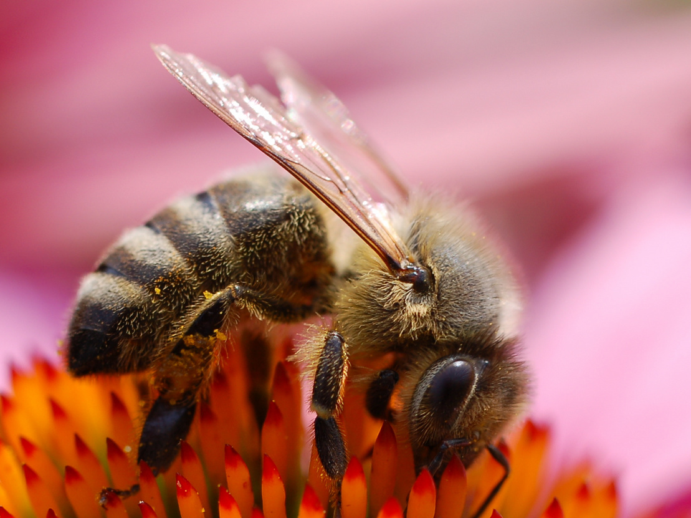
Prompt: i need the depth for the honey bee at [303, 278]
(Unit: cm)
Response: about 5.5 cm

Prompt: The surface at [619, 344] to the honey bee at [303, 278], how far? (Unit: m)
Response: about 0.024 m

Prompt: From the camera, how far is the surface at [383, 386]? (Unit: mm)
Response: about 54 mm

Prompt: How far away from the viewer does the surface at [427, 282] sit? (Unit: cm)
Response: about 5.3 cm

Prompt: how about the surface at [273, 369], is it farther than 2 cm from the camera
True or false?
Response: true

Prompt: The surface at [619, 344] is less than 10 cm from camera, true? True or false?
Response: true

